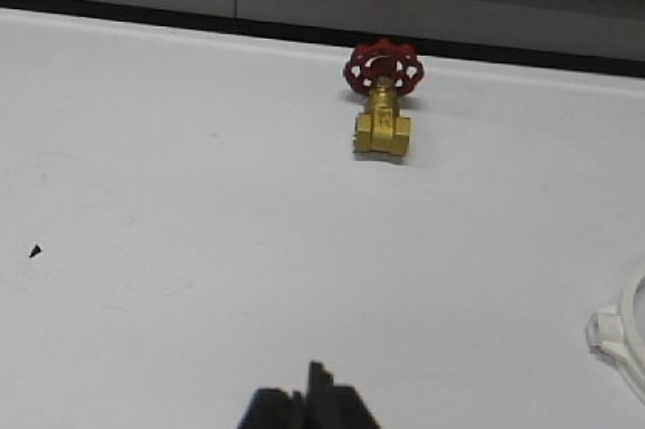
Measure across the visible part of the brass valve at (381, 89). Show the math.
Physical size ≈ 7.2 cm
Edge pixels: (377, 150), (386, 41)
Apparent size = √((386 - 377)² + (150 - 41)²) = 109 px
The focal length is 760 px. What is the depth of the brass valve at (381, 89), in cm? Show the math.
Depth = focal length · physical size / apparent size = 760 · 7.2 / 109 = 50.2 cm
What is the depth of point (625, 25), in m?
0.536
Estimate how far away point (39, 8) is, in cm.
55.8
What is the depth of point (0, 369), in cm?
35.9
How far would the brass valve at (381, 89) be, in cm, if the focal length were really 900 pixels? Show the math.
Depth = focal length · physical size / apparent size = 900 · 7.2 / 109 = 59.4 cm
